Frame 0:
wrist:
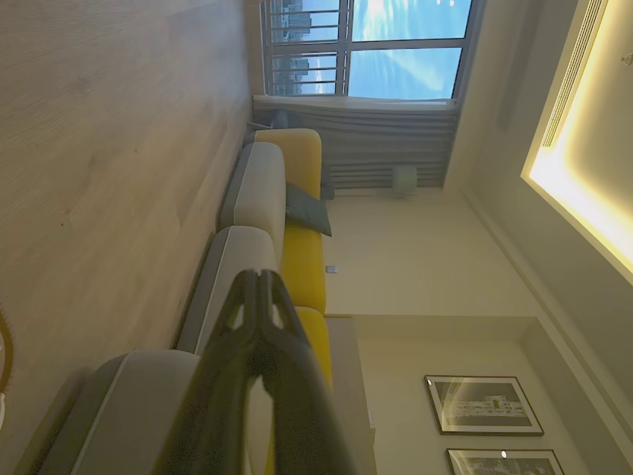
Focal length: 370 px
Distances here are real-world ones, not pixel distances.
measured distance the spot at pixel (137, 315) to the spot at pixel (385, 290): 224 cm
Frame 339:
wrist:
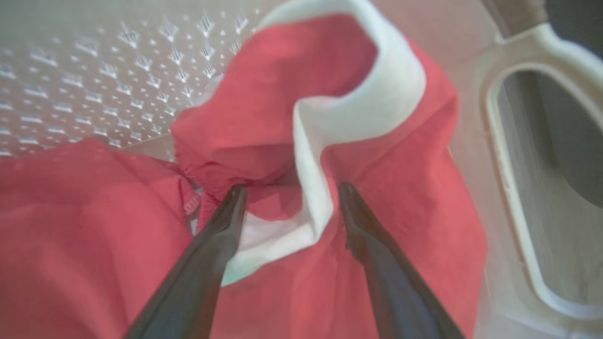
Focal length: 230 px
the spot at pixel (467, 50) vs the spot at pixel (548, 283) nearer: the spot at pixel (467, 50)
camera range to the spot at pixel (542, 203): 36 cm
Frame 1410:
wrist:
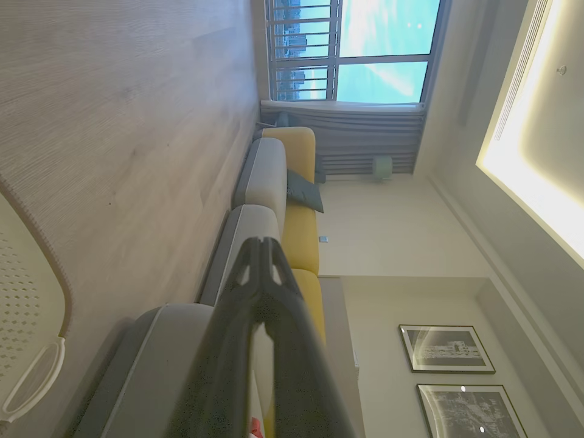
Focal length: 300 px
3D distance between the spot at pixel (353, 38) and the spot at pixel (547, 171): 250 cm
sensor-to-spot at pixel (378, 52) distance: 367 cm
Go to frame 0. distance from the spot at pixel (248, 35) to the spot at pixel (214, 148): 187 cm
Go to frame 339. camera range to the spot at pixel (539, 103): 28 cm
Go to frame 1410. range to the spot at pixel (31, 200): 51 cm
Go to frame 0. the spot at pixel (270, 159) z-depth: 274 cm
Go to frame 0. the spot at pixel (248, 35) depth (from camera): 339 cm
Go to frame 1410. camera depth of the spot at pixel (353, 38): 357 cm
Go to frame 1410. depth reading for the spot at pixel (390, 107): 383 cm
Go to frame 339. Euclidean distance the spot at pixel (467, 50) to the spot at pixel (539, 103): 11 cm
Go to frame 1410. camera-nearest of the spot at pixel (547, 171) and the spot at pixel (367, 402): the spot at pixel (367, 402)
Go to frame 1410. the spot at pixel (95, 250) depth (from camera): 70 cm
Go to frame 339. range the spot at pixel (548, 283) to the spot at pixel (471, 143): 31 cm
